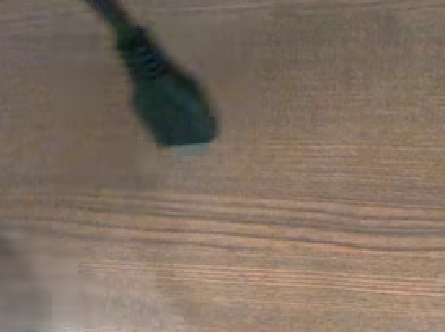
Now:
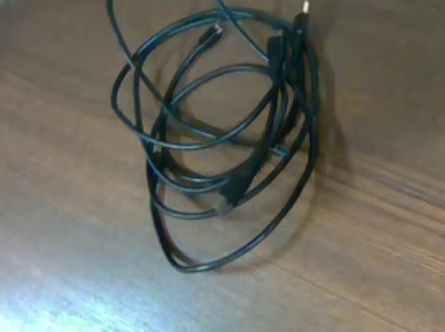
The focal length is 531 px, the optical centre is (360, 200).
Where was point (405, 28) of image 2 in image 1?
[116, 49]
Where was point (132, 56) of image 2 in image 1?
out of view
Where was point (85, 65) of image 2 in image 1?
out of view
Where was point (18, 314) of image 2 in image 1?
out of view
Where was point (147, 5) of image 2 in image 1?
out of view
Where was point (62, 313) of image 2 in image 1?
out of view
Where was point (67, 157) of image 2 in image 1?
out of view
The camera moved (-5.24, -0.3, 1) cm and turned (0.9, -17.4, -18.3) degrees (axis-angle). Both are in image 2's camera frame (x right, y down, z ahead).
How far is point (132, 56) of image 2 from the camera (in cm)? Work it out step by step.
Match in image 1: out of view, so can't triangulate
Depth ≈ 54.8 cm
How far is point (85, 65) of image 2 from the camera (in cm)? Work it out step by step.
Match in image 1: out of view, so can't triangulate
Depth ≈ 58.3 cm
